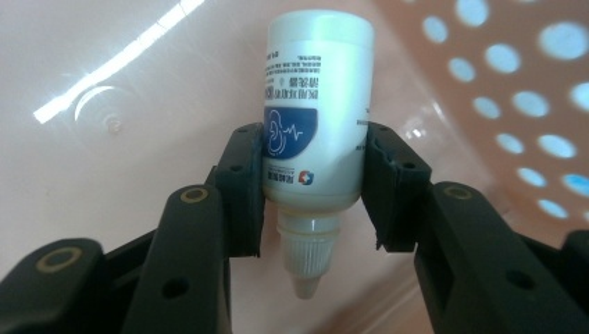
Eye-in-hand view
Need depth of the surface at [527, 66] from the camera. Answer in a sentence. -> From the viewpoint of this photo, the surface at [527, 66] is 2.9 inches away.
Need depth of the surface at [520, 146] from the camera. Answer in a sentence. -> From the viewpoint of this photo, the surface at [520, 146] is 3.8 inches away.
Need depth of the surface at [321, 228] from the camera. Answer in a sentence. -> From the viewpoint of this photo, the surface at [321, 228] is 3.7 inches away.
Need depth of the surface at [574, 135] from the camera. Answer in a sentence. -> From the viewpoint of this photo, the surface at [574, 135] is 3.0 inches away.
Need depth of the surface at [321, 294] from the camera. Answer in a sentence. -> From the viewpoint of this photo, the surface at [321, 294] is 5.0 inches away.
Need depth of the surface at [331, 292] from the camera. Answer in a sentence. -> From the viewpoint of this photo, the surface at [331, 292] is 5.0 inches away.
